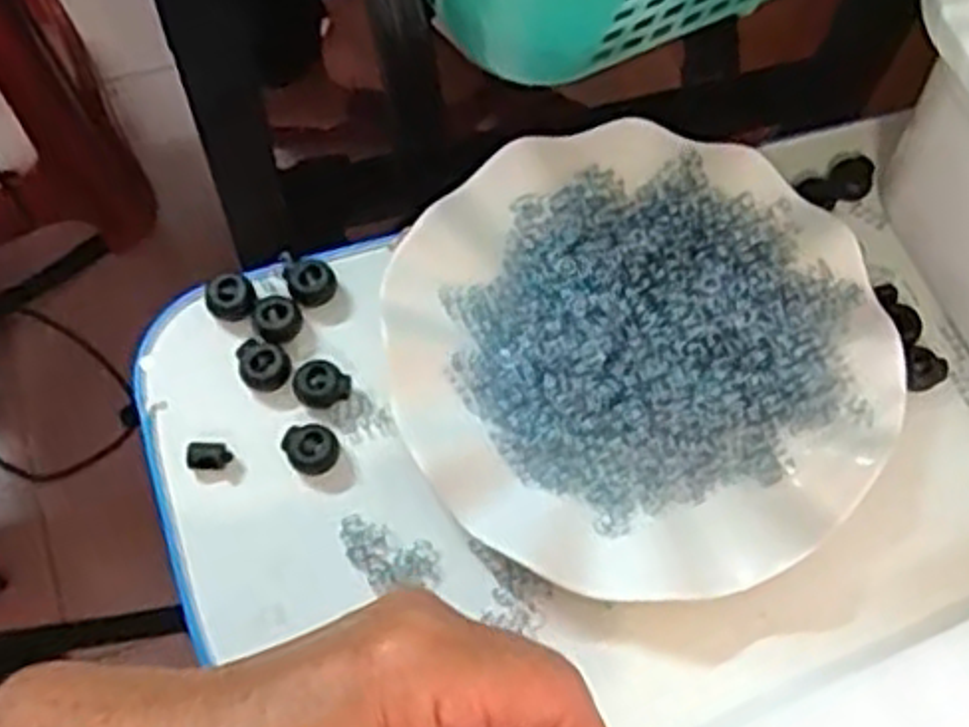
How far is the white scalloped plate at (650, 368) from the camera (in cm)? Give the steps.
Edges: (386, 361), (905, 361)
Real span ~ 19.0 cm
Apparent span = 905 - 386 = 519 px
Focal length ~ 1100 px
Depth = focal length * real span / apparent span = 1100 * 19.0 / 519 = 40.3 cm
